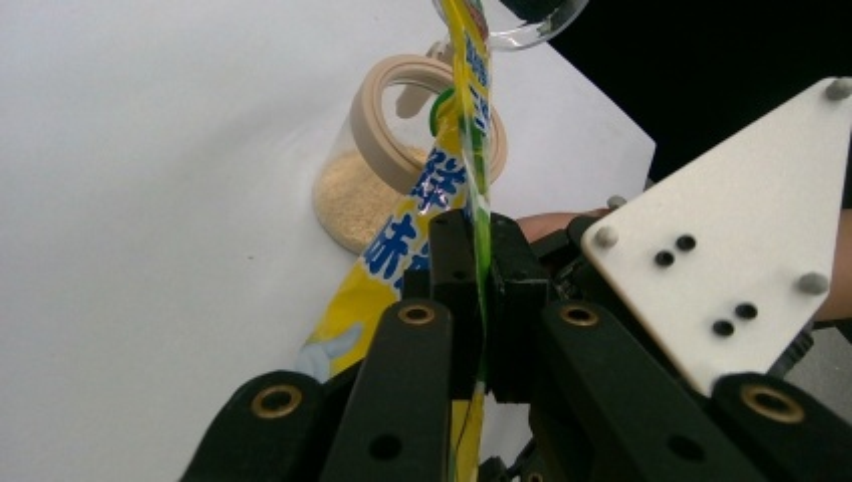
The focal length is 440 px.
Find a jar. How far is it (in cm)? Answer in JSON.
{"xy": [374, 165], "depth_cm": 19.9}
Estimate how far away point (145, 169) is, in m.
0.230
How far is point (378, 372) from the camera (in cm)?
6.0
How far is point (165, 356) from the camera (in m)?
0.202
